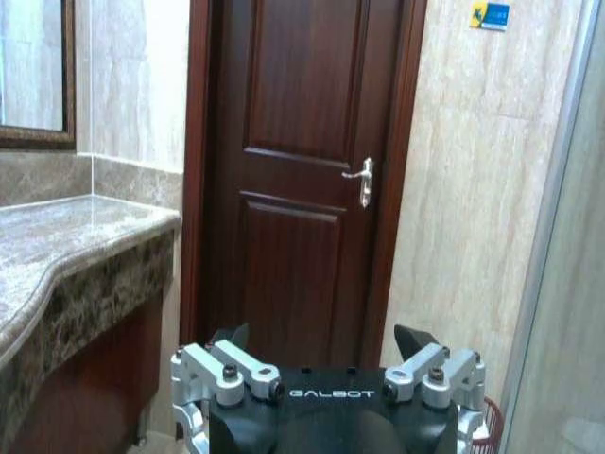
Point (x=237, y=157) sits 1.30 m from the camera.
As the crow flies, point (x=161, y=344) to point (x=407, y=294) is 1.06 m.
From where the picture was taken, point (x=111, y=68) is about 1.23 m away.
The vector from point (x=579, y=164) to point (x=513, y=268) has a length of 0.34 m.
